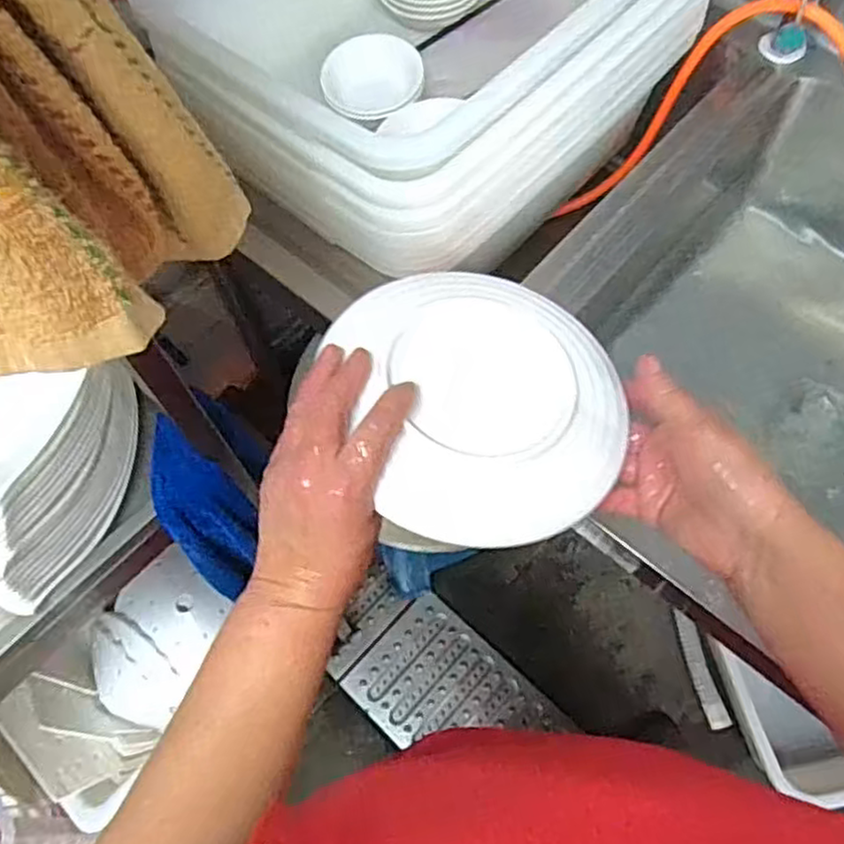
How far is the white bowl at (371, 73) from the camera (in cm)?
77.7
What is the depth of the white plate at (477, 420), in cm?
44.6
